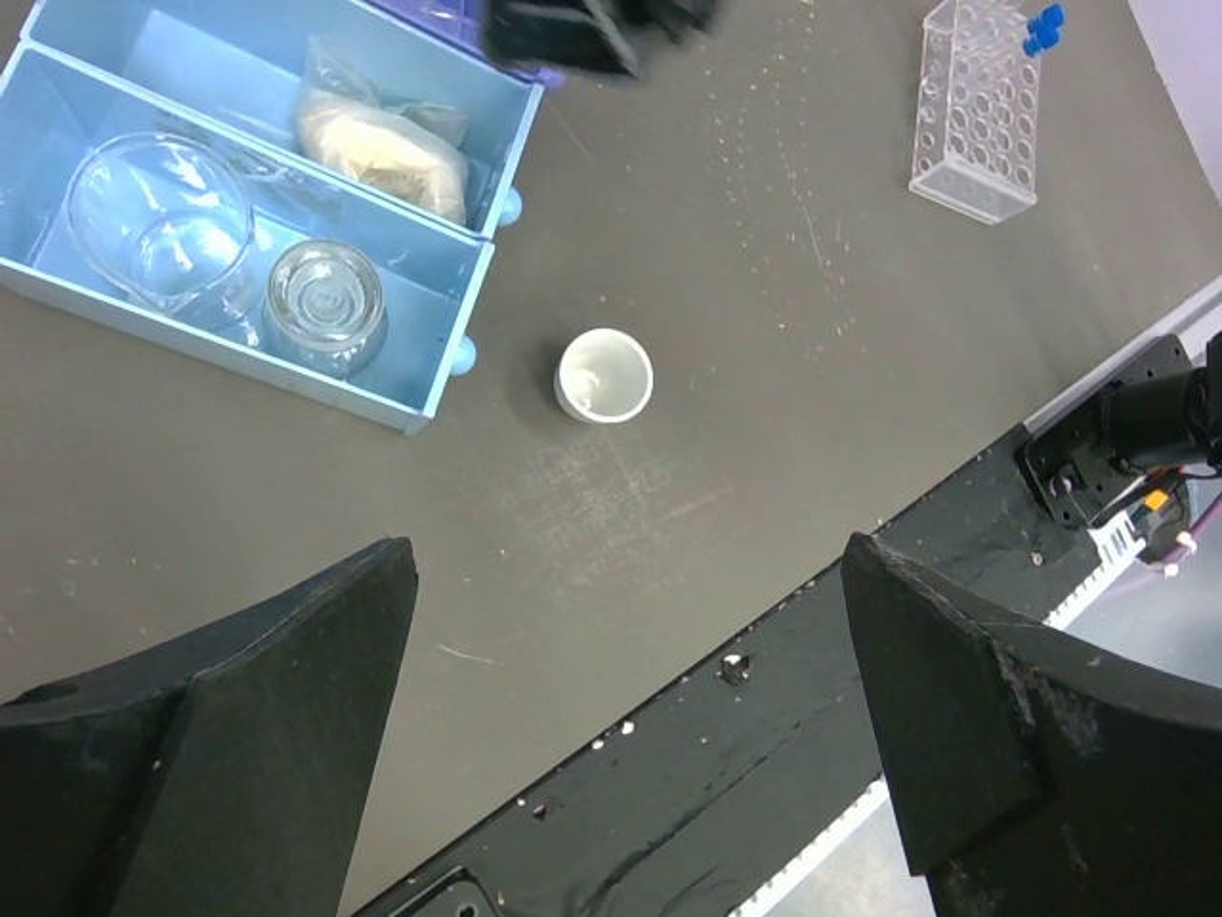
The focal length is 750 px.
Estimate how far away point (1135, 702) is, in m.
0.068
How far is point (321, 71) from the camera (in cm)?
33.3
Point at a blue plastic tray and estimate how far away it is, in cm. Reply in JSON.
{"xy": [62, 106], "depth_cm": 27.7}
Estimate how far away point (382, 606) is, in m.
0.130
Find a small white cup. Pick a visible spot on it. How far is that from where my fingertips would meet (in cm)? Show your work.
Where the fingertips would meet: at (625, 556), depth: about 14.9 cm
Small white cup: at (604, 373), depth: about 37.2 cm
Forward = object depth - fingertip depth = 37.2 - 14.9 = 22.3 cm
Right of the fingertips: about -0.9 cm
Down from the fingertips: about -6.2 cm
Straight-line distance = sqrt(forward^2 + right^2 + down^2) = sqrt(22.3^2 + (-0.9)^2 + (-6.2)^2) = 23.2 cm
